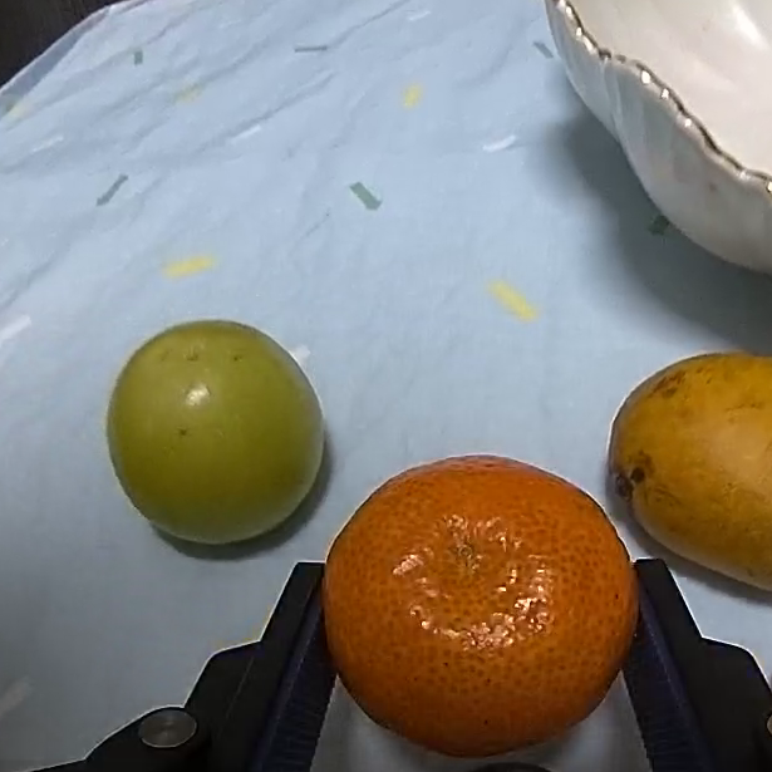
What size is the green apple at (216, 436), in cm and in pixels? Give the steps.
Physical size: about 4.8 cm
Edge pixels: (191, 322), (240, 545)
Size in the image = sqrt((240 - 191)^2 + (545 - 322)^2) = 228 px
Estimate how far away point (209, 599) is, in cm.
15.8
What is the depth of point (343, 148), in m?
0.263
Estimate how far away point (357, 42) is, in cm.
31.7
